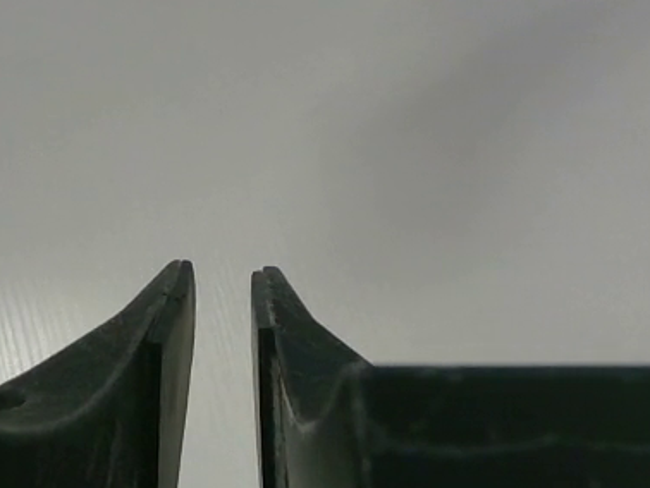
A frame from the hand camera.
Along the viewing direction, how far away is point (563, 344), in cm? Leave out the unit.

28.6

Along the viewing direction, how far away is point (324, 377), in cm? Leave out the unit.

8.5

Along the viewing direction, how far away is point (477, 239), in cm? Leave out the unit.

29.9

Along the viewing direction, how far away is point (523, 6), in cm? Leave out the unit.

32.6

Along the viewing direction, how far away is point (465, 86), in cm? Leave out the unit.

31.7

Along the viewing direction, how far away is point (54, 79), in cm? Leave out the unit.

33.3

